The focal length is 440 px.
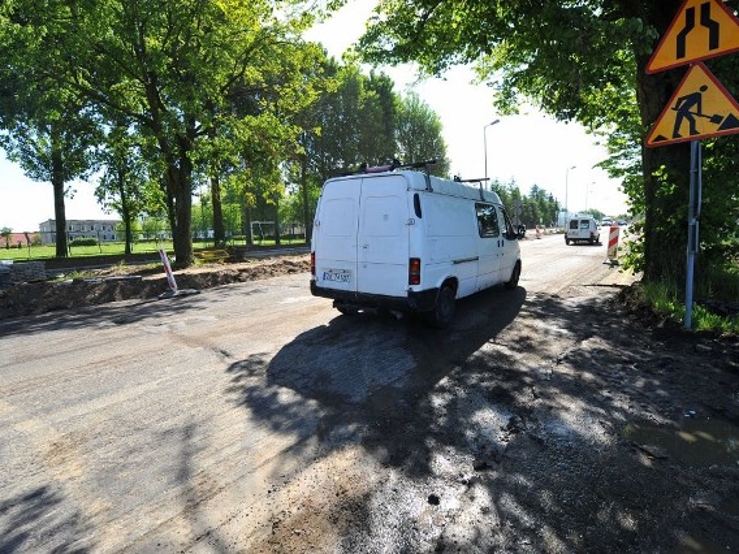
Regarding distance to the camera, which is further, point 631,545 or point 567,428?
point 567,428

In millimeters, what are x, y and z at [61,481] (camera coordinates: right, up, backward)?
(-2073, -1380, -2964)

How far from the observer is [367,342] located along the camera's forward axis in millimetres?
6035

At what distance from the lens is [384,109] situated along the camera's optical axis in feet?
142

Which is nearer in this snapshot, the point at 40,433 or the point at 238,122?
the point at 40,433

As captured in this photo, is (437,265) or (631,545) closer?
(631,545)

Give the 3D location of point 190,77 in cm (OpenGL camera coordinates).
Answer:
(-570, 636, -1404)

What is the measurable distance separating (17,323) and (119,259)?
52.4 feet

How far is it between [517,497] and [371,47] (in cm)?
1144

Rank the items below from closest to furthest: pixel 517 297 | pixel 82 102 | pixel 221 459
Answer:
pixel 221 459 → pixel 517 297 → pixel 82 102

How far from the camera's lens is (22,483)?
2.95 metres

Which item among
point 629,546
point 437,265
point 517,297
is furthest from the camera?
point 517,297

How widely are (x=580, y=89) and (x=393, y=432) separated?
719 cm

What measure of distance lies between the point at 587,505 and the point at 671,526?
1.37 ft

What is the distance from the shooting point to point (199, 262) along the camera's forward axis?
54.5 feet

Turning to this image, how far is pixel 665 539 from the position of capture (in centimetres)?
233

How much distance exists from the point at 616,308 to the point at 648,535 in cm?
638

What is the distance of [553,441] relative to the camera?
11.1 ft

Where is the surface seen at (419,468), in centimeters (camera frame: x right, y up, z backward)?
(34, -131, -302)

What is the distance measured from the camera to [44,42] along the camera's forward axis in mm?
11954

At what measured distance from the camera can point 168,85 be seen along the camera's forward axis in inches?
520

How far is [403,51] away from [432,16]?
1.01 m

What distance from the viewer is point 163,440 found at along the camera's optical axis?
348 centimetres
